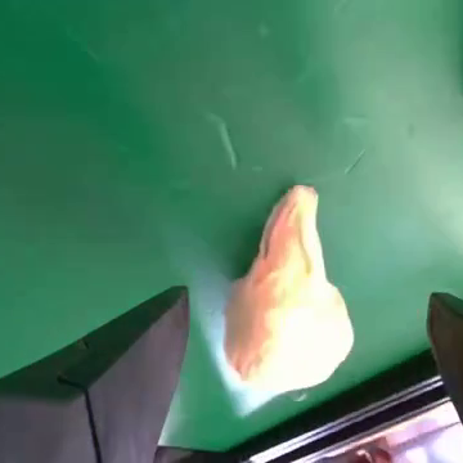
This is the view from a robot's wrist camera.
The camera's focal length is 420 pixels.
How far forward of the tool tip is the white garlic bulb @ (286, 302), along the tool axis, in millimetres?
12 millimetres
